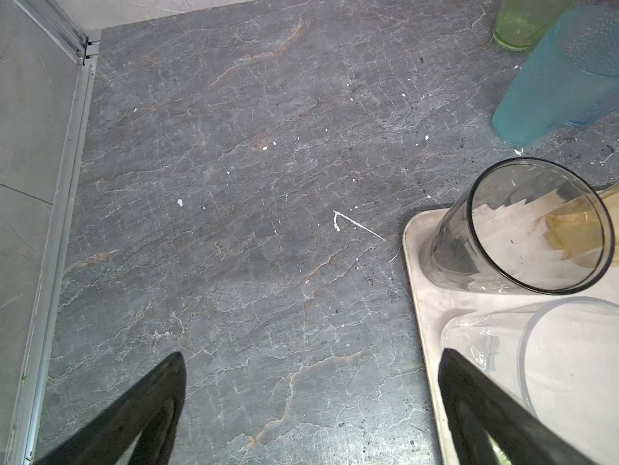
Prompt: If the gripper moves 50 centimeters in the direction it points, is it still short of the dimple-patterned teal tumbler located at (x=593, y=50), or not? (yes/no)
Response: No

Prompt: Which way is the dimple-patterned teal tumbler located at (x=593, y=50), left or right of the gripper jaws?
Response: Right

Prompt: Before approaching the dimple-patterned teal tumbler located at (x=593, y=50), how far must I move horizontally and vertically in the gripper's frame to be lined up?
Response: Right: 25.1 centimeters and up: 11.0 centimeters

